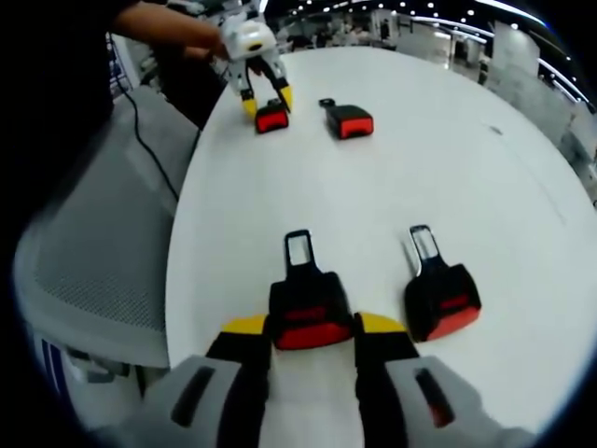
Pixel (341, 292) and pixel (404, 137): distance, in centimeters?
22.8 cm.
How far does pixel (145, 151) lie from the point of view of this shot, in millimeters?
205 mm.
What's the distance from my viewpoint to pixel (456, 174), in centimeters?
18.0 cm.
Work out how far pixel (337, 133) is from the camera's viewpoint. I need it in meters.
0.234 m.
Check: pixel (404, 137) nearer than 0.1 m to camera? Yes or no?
No.
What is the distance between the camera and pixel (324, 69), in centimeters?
51.1 cm.
